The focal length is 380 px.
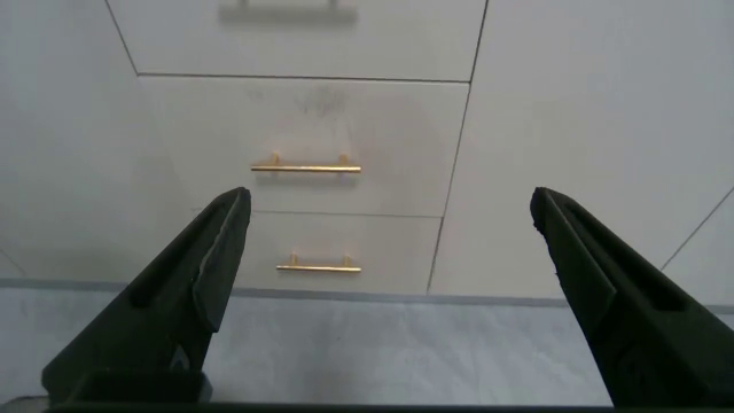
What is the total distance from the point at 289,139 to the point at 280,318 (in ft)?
1.24

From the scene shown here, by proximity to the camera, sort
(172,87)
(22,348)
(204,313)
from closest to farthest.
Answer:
(204,313), (172,87), (22,348)

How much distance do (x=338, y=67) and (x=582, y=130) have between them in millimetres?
341

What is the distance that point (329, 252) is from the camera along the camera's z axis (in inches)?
27.84

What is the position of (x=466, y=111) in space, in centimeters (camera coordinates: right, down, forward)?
(13.2, -12.3, 49.0)

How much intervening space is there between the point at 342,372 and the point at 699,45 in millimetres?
681

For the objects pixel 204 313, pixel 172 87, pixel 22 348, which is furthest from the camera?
pixel 22 348

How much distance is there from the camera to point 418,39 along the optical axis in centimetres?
42.2

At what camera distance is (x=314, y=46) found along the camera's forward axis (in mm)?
428

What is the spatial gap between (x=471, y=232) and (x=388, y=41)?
374 mm

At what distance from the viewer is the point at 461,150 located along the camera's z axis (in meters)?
0.54

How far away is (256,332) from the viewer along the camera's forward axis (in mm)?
709

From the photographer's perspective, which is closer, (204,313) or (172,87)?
(204,313)

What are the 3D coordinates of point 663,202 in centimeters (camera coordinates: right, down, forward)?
(49.6, -0.6, 61.9)

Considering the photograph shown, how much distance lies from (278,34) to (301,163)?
0.19 metres

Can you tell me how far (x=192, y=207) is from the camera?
0.62m

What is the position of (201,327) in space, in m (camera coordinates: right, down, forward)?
(-0.039, 0.029, 0.090)

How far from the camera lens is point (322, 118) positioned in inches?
19.56

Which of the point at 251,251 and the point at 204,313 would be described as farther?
the point at 251,251

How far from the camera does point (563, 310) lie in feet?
2.48

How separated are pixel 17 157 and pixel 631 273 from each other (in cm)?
74.4

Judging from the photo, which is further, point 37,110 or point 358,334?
point 358,334

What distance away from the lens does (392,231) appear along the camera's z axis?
0.67m
